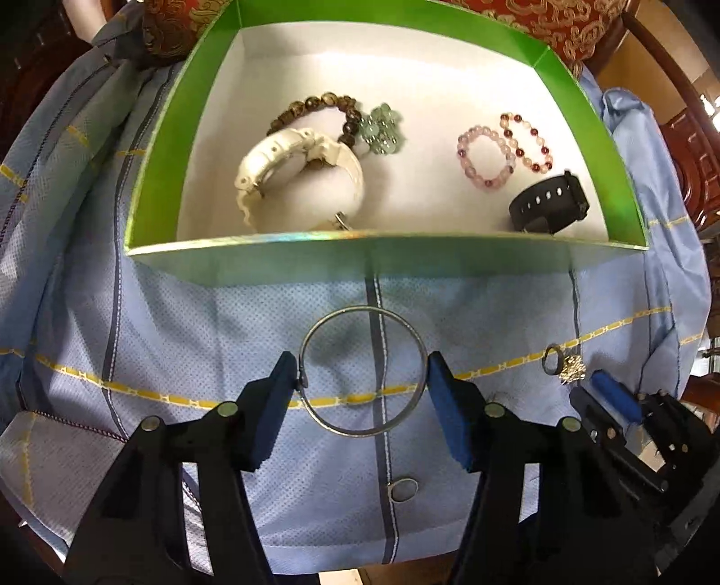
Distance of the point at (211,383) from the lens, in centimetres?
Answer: about 12.7 centimetres
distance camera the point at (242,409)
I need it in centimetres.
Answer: about 7.7 centimetres
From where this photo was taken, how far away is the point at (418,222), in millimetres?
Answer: about 158 millimetres
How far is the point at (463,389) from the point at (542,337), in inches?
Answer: about 4.5 inches
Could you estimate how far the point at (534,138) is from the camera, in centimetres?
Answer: about 18.9 centimetres
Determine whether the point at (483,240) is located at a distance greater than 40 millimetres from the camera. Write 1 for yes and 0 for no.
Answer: 1
